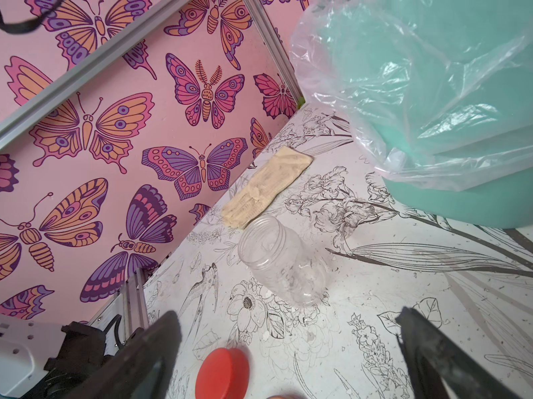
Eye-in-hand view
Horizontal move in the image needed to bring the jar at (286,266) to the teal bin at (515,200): right.
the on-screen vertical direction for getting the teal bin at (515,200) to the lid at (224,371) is down
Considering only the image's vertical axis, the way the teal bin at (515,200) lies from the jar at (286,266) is up.
